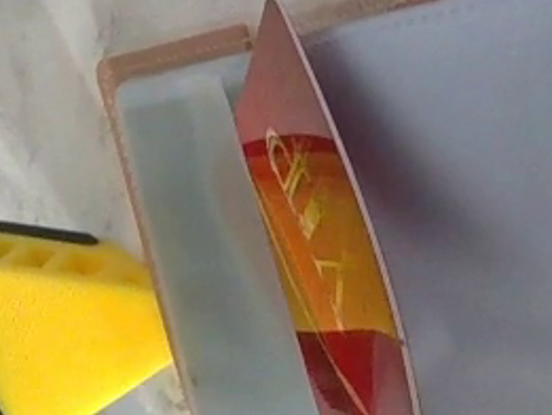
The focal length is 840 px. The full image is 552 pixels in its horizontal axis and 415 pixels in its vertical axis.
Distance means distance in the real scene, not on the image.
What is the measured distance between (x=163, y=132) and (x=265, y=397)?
0.05 m

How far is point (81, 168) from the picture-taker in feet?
0.79

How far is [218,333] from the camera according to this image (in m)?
0.16

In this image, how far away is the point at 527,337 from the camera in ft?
0.30

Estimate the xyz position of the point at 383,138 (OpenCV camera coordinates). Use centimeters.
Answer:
(1.3, -0.8, 10.1)

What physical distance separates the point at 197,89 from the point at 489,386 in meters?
0.07

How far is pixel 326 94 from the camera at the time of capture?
107 mm

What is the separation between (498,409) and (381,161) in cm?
3.4

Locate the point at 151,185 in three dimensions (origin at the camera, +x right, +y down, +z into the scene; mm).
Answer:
(-23, -4, 166)

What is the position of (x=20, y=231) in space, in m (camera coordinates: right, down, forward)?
(-0.064, 0.006, 0.225)

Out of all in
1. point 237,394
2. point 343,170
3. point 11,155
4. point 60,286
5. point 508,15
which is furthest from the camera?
point 11,155

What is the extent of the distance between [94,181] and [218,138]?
0.333 feet

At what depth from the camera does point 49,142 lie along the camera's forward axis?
0.26m

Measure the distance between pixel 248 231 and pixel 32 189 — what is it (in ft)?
0.54

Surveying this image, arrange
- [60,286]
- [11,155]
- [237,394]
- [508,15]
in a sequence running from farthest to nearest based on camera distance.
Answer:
[11,155] → [60,286] → [237,394] → [508,15]

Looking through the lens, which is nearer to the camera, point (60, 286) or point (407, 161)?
point (407, 161)

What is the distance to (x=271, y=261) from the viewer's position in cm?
13.6

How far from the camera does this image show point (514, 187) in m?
0.09

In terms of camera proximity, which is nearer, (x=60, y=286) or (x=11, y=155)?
(x=60, y=286)

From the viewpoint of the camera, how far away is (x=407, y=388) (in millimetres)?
99

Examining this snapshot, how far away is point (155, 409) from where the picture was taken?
9.85 inches

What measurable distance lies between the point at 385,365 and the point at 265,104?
38 mm

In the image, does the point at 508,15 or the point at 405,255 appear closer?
the point at 508,15
